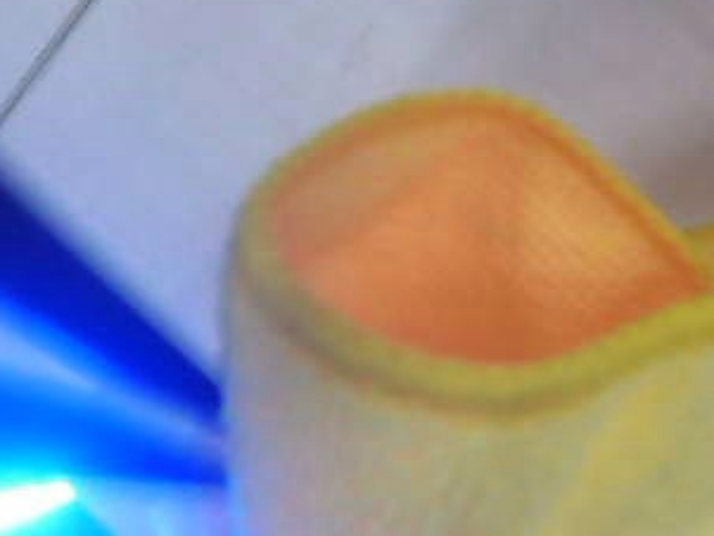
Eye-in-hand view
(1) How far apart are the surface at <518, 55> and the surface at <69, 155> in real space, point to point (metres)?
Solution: 0.108 metres
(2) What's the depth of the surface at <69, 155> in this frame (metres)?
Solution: 0.262 metres
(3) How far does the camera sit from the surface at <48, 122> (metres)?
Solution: 0.263 metres
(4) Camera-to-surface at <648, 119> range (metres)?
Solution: 0.230 metres
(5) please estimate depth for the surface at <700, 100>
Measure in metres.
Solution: 0.228 metres
